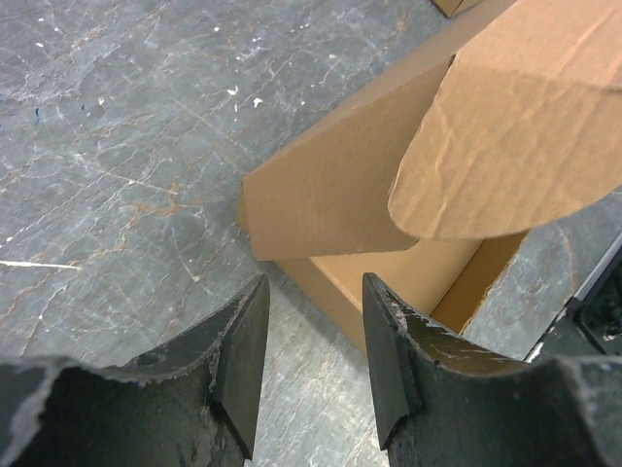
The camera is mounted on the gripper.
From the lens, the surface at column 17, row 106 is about 29.0 cm away.
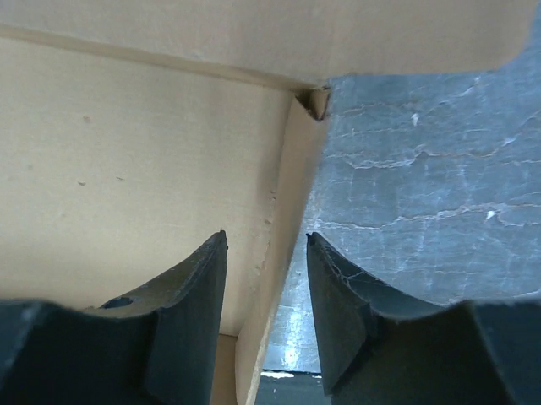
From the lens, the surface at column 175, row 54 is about 10.8 cm away.
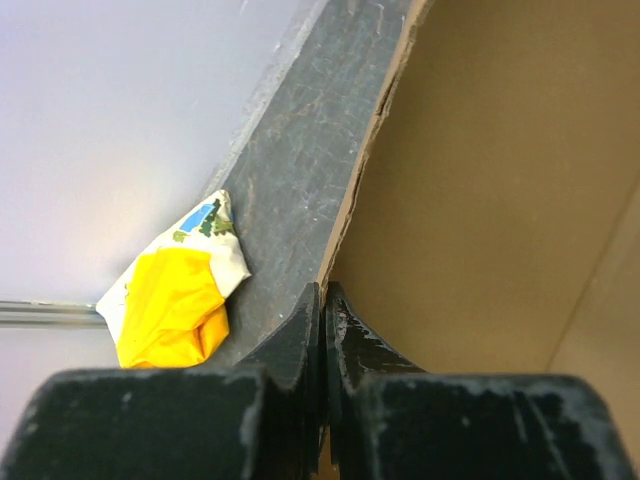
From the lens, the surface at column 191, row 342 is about 48.7 cm away.
